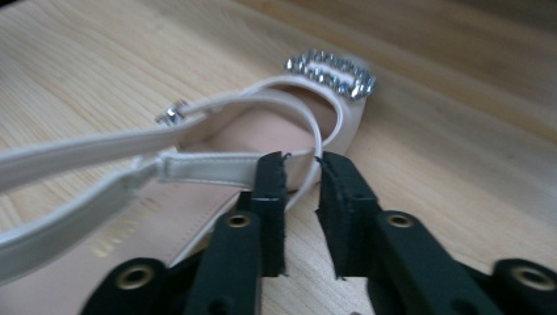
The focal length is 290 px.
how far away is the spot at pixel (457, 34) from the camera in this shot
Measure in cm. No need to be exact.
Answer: Close to 27 centimetres.
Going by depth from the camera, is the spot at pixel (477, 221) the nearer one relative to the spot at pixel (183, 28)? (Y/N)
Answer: Y.
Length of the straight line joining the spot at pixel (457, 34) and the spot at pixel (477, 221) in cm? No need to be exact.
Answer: My estimate is 19 centimetres.
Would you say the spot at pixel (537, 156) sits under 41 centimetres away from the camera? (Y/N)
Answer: Y.
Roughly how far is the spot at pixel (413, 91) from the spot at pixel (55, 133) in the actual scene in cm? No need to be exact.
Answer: About 28 centimetres.
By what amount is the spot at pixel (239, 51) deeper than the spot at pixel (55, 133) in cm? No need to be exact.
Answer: Around 5 centimetres, I think.
